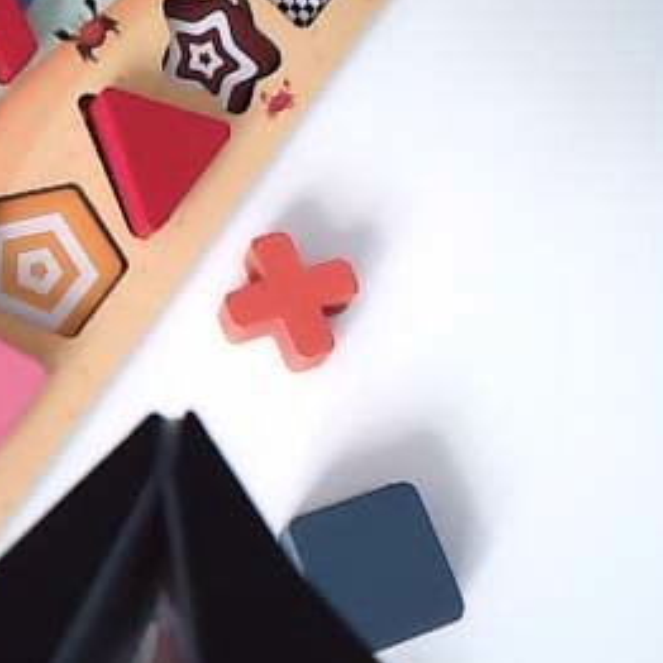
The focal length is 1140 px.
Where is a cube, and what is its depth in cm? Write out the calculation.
Position in the image: (375, 563)
Opposite edges: (345, 500), (401, 641)
Apparent size = sqrt((401 - 345)^2 + (641 - 500)^2) = 152 px
True size ≈ 3.5 cm
Depth = focal length * true size / apparent size = 1140 * 3.5 / 152 = 26.2 cm
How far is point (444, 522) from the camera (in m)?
0.298
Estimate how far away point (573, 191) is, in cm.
34.9
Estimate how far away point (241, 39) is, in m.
0.327
